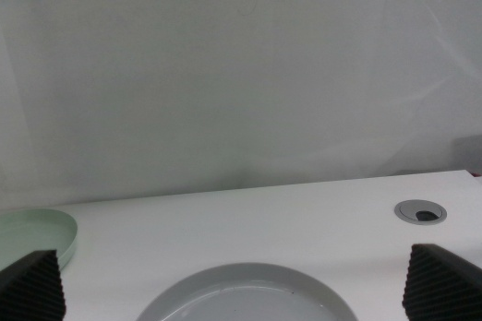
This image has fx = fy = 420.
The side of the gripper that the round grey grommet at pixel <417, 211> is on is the right.
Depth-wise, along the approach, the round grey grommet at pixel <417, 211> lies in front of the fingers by 35.4 centimetres.
